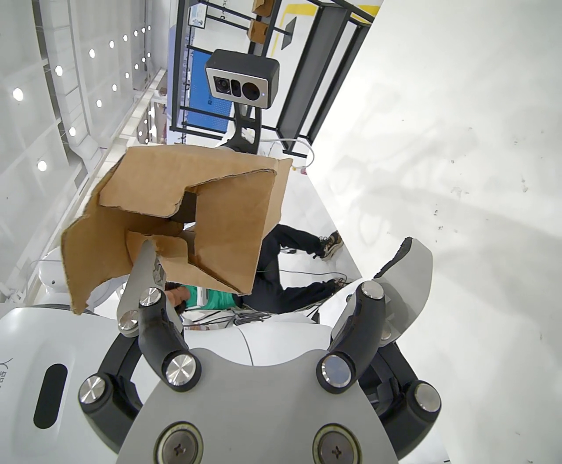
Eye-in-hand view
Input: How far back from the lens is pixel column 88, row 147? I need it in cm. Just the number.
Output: 403.6
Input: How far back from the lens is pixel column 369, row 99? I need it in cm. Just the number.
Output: 38.1
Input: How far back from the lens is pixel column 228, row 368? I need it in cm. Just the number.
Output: 6.1
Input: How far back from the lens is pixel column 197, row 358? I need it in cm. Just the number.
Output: 6.3
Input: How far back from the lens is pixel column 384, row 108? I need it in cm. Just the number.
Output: 34.8
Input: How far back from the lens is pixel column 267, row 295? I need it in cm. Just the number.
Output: 116.4
